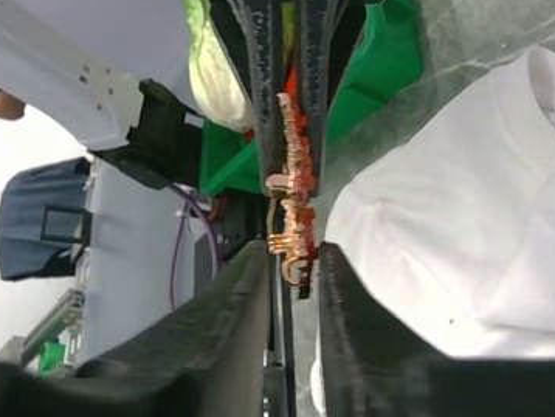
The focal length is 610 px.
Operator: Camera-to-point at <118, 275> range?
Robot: It's roughly 89.0 cm from the lens.
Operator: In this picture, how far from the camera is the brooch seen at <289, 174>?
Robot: Looks like 15.2 cm.
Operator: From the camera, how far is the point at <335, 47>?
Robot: 18.5 cm from the camera.
